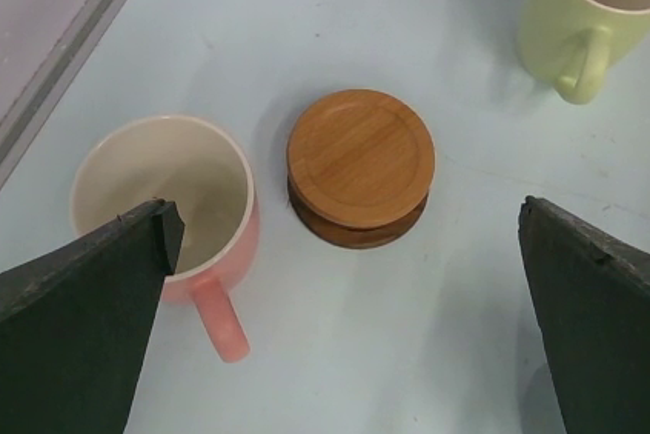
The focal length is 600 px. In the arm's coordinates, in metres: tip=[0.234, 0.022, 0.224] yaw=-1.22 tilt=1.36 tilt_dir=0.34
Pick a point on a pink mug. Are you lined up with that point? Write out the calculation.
Pink mug: pixel (183, 160)
Going straight down, the gripper lands at: (333, 352)
Error right in the image ≈ -0.080 m
Error up in the image ≈ 0.085 m
Image right, in the arm's axes = (cos(yaw), sin(yaw)) = (cos(-1.22), sin(-1.22)) = (0.344, -0.939)
Image up, in the arm's axes = (-sin(yaw), cos(yaw)) = (0.939, 0.344)
Move = error right × image right + error up × image up = -0.080 × (0.344, -0.939) + 0.085 × (0.939, 0.344) = (0.052, 0.104) m
New position = tip + move = (0.234, 0.022) + (0.052, 0.104) = (0.286, 0.126) m
Distance to move = √(0.052² + 0.104²) = 0.116 m
Lined up (within 0.02 m)? 0.116 ≥ 0.02, so no
